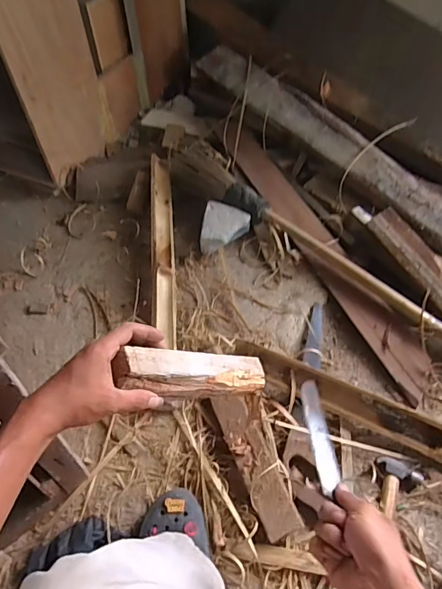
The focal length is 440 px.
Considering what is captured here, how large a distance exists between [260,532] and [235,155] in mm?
906

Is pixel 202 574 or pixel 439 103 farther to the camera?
pixel 439 103

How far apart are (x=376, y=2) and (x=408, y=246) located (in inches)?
30.41

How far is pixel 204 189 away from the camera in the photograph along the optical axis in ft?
3.632

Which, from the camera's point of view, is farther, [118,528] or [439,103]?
[439,103]

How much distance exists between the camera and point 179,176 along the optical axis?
45.39 inches

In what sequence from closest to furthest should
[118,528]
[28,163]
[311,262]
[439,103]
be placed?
[118,528], [311,262], [439,103], [28,163]

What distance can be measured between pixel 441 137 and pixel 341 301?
0.548 meters

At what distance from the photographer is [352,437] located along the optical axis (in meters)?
0.818

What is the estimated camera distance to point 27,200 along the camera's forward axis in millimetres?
1221

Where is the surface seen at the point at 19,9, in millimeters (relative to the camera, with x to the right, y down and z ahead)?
(-435, -615, 950)

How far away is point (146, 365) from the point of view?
1.535 feet

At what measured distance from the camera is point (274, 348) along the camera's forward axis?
90.4 cm

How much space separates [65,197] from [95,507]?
2.718ft

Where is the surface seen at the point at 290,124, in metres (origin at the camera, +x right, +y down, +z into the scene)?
(0.184, -0.453, 1.169)

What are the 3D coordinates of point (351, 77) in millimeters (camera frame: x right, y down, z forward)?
(383, -636, 1289)

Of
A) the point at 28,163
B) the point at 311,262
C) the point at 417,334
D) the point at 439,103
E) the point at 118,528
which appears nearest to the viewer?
the point at 118,528

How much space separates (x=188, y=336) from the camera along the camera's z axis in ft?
2.966

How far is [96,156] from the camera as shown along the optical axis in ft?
4.260

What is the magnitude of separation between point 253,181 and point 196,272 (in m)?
0.317

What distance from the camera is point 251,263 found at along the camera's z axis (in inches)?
40.94

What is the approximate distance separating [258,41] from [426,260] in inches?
31.74
